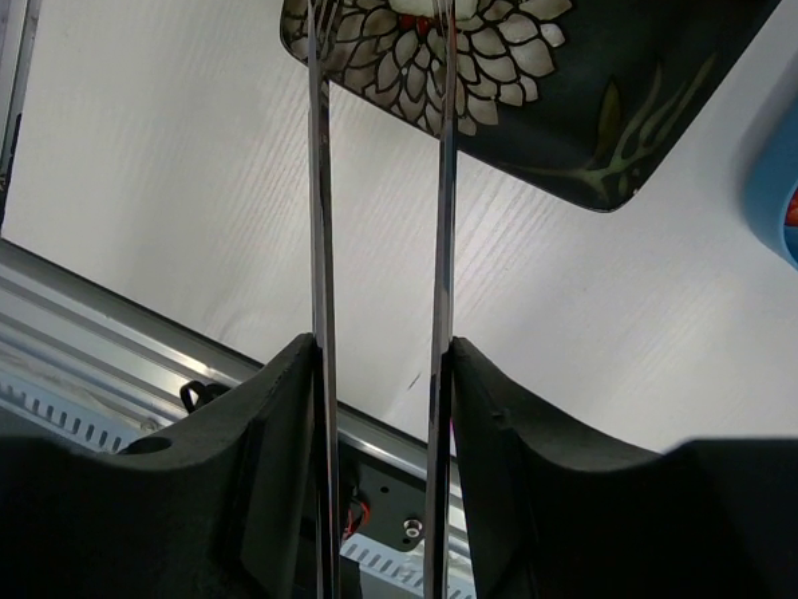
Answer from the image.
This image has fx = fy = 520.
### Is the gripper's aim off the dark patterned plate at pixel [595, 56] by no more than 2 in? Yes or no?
no

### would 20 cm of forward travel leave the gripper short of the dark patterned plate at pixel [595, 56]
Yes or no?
no

